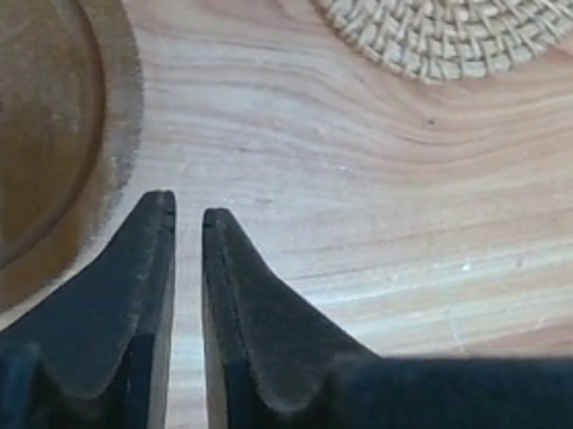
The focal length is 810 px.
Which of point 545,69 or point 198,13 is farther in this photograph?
point 545,69

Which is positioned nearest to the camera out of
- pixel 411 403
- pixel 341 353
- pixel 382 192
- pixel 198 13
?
pixel 411 403

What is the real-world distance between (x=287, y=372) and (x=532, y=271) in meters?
0.188

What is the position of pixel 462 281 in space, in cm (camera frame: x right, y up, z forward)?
(5.0, -1.9, 24.2)

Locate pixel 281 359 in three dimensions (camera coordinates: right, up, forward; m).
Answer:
(-0.001, -0.014, 0.080)

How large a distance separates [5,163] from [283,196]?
2.90 inches

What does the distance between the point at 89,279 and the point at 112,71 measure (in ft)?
0.320

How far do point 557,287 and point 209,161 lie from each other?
0.115m

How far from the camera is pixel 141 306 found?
0.308 ft

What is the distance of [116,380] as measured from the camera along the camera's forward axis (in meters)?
0.069

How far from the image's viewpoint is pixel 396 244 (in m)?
0.233

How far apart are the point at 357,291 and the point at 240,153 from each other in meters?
0.052

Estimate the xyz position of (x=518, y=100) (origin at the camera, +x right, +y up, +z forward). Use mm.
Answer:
(66, 33, 238)

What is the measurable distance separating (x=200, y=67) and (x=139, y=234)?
9.1cm

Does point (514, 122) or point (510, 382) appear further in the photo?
point (514, 122)

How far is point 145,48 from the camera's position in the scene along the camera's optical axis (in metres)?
0.198

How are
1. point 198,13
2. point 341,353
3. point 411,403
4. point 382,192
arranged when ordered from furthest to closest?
1. point 382,192
2. point 198,13
3. point 341,353
4. point 411,403

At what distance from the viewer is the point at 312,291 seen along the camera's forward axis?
226mm

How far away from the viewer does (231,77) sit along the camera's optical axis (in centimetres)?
20.7

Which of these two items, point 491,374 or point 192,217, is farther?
point 192,217

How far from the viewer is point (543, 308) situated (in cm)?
25.4

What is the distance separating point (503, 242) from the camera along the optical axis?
0.803 ft

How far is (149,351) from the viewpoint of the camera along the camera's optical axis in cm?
9.0
